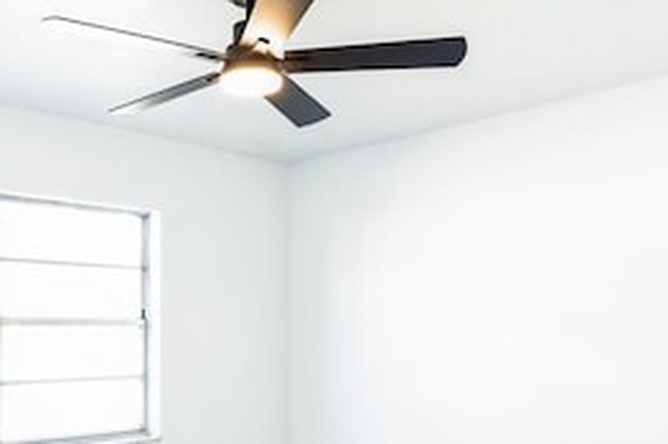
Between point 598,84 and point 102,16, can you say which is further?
point 598,84

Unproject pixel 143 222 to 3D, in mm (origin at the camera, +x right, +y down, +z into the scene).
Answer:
(-1160, 7, 4320)

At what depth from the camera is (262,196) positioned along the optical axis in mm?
4894

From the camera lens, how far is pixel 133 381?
13.6ft

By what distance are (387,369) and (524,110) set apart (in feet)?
5.25

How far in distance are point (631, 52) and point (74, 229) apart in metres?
2.79

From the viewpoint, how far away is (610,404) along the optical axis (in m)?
3.55

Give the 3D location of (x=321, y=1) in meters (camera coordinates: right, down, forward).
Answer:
(-0.07, -0.73, 2.66)

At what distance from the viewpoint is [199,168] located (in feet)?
14.8

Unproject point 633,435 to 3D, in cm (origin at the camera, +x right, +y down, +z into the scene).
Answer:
(134, 99, 347)

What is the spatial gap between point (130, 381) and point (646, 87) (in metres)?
3.02

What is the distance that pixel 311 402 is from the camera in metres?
4.73

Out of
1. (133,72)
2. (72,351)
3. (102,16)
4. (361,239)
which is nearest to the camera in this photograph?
(102,16)

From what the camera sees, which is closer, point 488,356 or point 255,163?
point 488,356

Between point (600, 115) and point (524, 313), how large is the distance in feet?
3.28

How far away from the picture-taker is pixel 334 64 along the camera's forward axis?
243cm

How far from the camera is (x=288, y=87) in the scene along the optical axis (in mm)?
2592

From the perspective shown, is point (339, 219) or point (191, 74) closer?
point (191, 74)

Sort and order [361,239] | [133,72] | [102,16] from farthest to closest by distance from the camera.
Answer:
1. [361,239]
2. [133,72]
3. [102,16]

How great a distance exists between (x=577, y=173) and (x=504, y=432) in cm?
134

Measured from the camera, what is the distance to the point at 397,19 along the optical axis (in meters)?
2.84

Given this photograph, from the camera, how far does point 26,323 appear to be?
363cm

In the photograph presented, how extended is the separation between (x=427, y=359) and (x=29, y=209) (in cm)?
236
